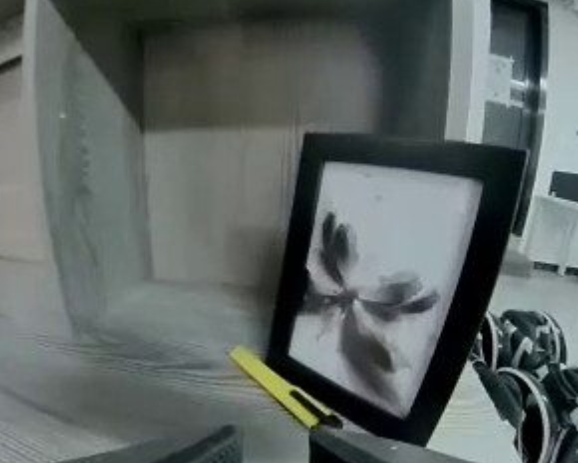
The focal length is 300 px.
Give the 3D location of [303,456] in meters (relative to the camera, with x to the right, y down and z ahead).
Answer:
(0.009, 0.111, 0.125)

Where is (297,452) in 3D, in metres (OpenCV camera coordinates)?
(0.006, 0.110, 0.127)

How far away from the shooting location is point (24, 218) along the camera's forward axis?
0.336 metres

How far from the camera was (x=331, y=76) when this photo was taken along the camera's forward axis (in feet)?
0.834

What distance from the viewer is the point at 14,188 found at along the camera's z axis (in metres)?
0.328

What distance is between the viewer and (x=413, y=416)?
5.02 inches

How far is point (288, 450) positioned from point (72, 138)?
253mm

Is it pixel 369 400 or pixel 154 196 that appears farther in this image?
pixel 154 196

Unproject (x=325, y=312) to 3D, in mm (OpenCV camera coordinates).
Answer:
(21, 45, 164)

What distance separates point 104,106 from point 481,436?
1.186 ft

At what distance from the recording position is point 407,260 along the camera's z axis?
0.136 metres

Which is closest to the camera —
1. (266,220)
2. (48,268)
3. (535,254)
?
(48,268)

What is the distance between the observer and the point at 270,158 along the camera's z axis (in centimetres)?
27.9

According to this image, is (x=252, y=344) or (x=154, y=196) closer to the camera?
(x=252, y=344)

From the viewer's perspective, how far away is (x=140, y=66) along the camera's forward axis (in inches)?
10.47

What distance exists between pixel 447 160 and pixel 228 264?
0.776ft

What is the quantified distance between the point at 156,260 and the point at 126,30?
23.4 centimetres

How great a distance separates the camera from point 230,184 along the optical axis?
11.40 inches

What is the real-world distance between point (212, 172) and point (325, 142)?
0.157 meters

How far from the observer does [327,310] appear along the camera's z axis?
0.538 feet

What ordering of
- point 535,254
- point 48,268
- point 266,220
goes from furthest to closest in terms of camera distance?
point 535,254 → point 266,220 → point 48,268

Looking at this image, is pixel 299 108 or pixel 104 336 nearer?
pixel 104 336

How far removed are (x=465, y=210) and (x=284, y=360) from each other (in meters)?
0.135
